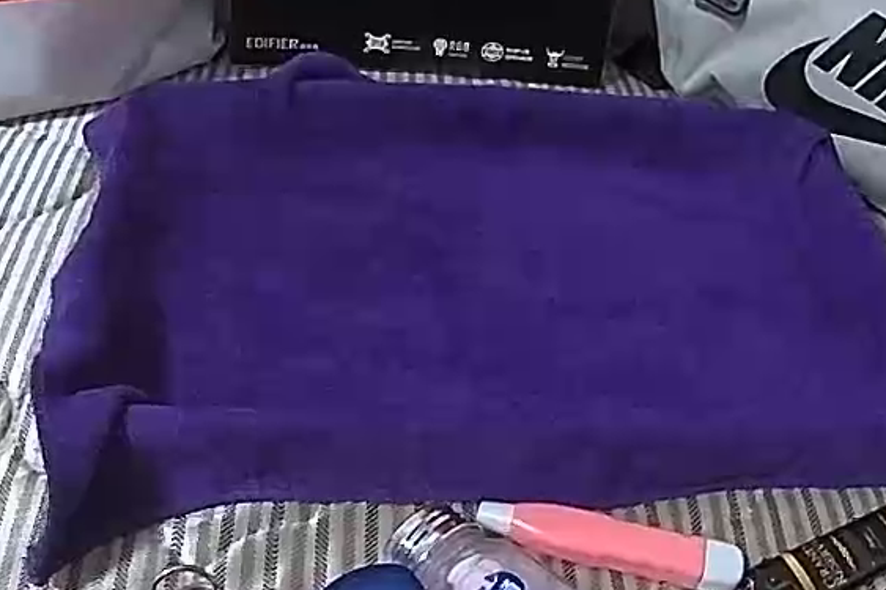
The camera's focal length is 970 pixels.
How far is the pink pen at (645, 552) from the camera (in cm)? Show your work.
Real size ~ 8.9 cm
Opposite edges: (478, 515), (744, 574)
Size in pixels = sqrt((744 - 478)**2 + (574 - 515)**2) = 272 px
Depth = focal length * real size / size in pixels = 970 * 8.9 / 272 = 31.7 cm
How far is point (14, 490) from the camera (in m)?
0.312
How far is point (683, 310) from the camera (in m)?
0.384
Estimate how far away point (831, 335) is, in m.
0.382
